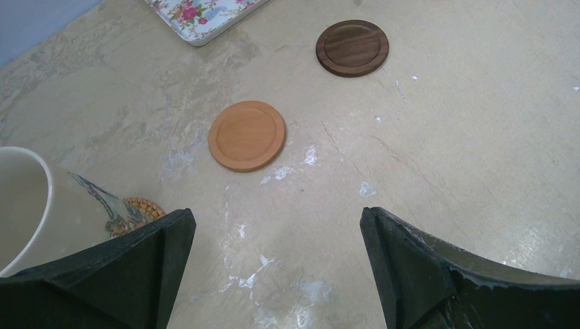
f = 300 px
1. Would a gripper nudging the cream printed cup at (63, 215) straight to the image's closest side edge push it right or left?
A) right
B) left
B) left
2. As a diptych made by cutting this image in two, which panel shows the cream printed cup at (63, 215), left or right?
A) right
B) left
B) left
